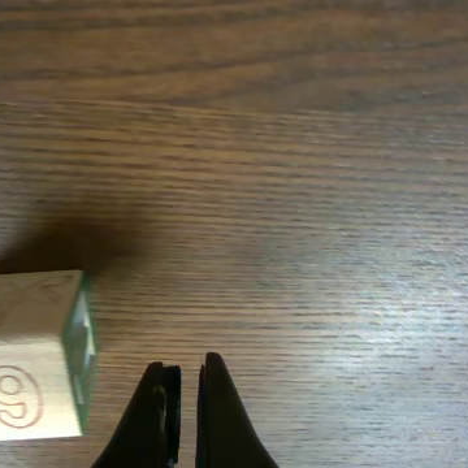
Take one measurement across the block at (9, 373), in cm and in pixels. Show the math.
True size ≈ 4.0 cm
Edges: (3, 274), (14, 438)
Size in the image = √((14 − 3)² + (438 − 274)²) = 164 px
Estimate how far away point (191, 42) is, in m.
0.094
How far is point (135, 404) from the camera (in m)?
0.071
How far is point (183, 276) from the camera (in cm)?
11.7
